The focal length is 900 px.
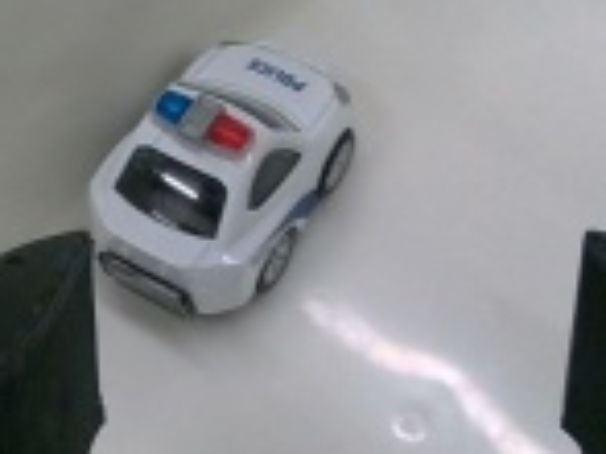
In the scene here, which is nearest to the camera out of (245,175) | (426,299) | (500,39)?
(245,175)

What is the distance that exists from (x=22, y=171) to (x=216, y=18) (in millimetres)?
60

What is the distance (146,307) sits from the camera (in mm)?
201

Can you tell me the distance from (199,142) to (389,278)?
0.179ft

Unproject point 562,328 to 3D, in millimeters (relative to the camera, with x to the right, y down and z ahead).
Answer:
(55, 22, 193)

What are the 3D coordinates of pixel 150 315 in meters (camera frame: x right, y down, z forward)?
(-0.034, 0.020, 0.200)

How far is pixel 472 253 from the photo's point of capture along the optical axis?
0.202 meters

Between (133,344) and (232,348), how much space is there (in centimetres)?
2.2

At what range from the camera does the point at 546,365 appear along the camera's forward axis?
0.625 ft

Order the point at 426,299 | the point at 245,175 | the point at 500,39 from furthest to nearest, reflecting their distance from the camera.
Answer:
the point at 500,39, the point at 426,299, the point at 245,175

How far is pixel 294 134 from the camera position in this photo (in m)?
0.187

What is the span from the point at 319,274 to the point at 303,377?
2.4 cm

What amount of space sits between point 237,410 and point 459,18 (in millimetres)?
112

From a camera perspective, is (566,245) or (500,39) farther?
(500,39)

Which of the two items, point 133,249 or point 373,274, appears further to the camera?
point 373,274

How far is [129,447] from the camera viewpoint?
18.8 cm

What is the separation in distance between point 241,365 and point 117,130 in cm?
6.2

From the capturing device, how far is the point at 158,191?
178 mm

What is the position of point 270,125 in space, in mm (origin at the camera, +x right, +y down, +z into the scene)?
(-7, -21, 190)

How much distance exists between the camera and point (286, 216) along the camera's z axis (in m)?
0.187

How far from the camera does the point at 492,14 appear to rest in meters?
0.227

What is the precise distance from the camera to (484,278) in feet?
0.653

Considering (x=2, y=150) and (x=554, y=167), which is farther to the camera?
(x=554, y=167)
